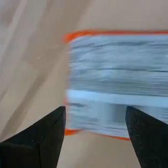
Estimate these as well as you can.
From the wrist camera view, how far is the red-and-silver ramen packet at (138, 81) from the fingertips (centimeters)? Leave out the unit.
8.6
